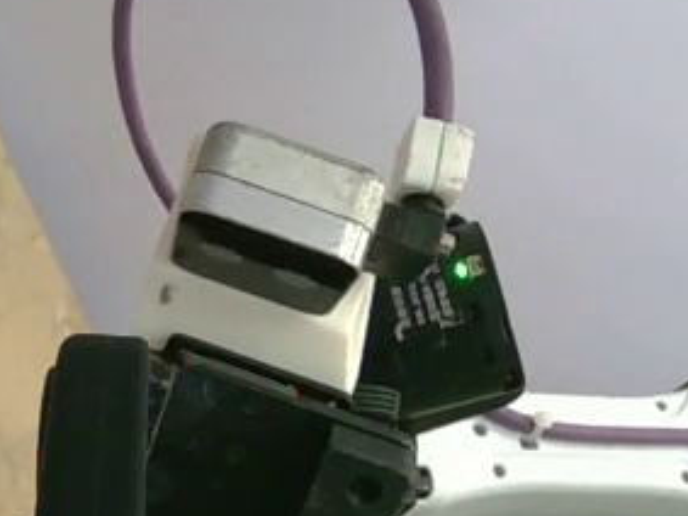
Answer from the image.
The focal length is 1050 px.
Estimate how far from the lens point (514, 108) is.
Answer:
83.3 centimetres
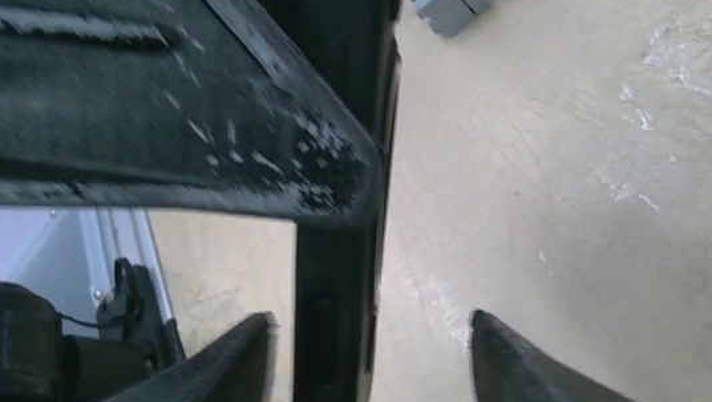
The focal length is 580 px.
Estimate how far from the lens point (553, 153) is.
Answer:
28.0 centimetres
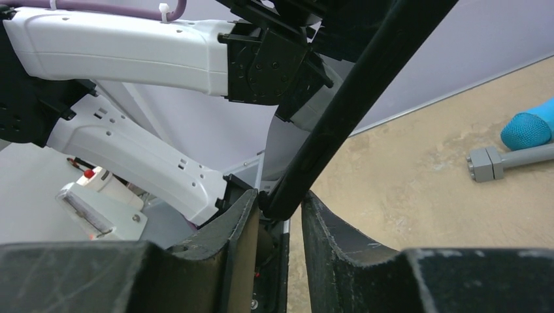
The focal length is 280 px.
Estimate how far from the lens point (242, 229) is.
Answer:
9.4 centimetres
